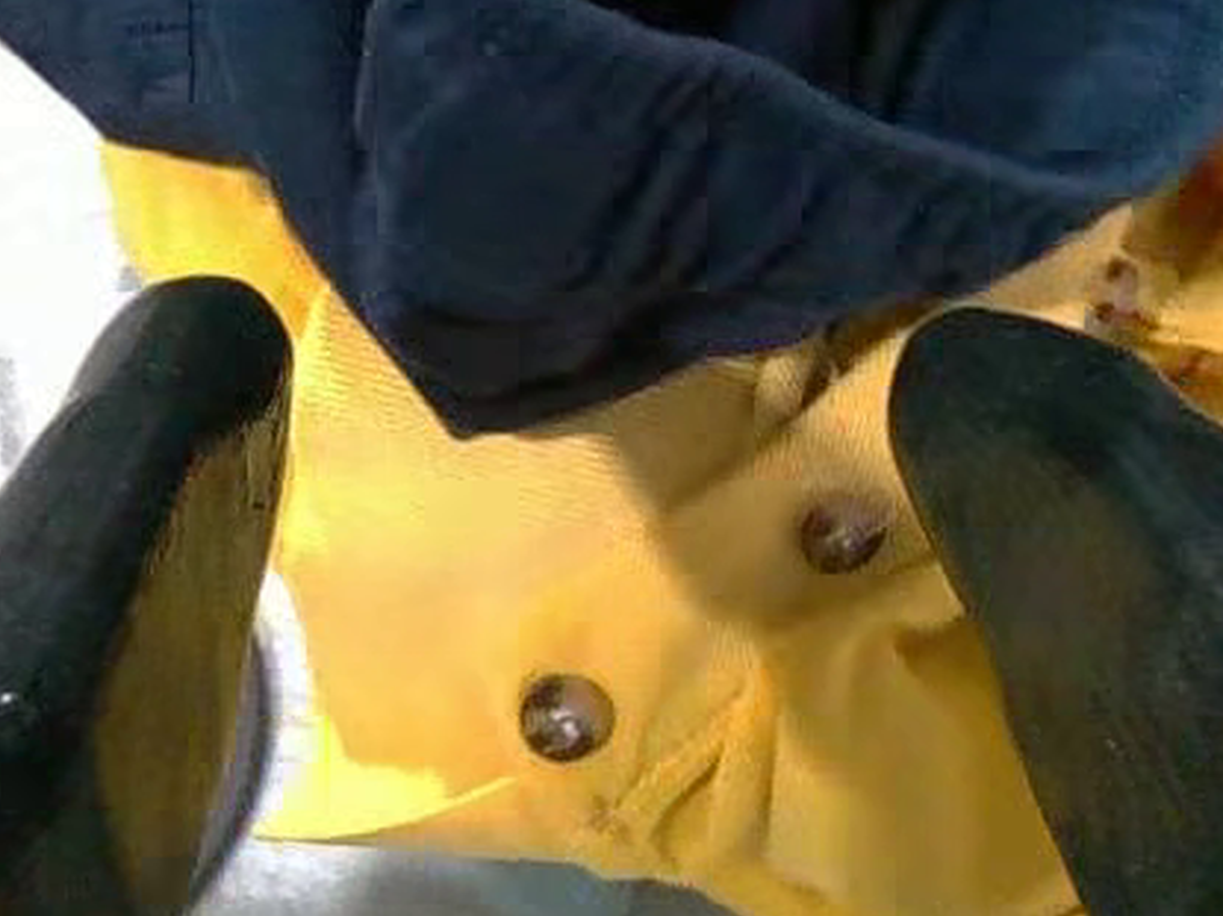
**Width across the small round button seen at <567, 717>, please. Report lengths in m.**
It's about 0.015 meters across.

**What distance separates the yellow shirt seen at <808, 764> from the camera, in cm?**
Close to 16.4 centimeters.

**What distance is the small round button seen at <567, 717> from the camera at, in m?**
Estimated at 0.177 meters.

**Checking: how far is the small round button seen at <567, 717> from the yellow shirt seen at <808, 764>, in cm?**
About 3.5 centimeters apart.

